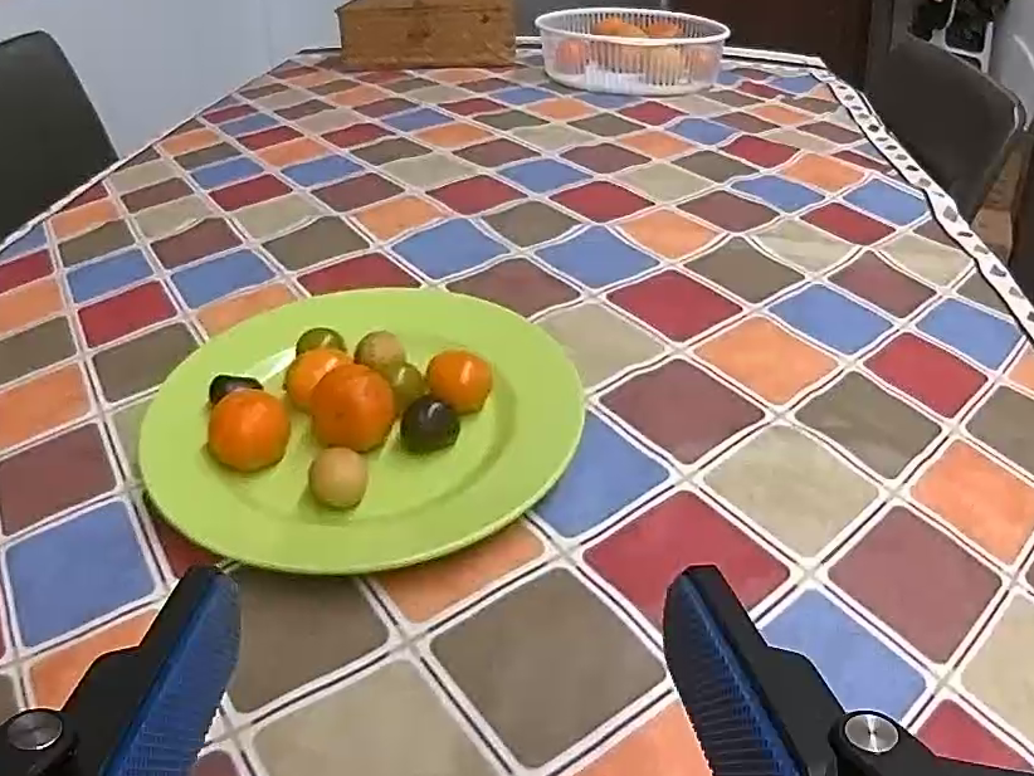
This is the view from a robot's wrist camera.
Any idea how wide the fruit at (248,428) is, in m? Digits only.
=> 0.04
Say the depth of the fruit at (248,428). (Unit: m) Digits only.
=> 0.35
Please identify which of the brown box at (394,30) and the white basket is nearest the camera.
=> white basket
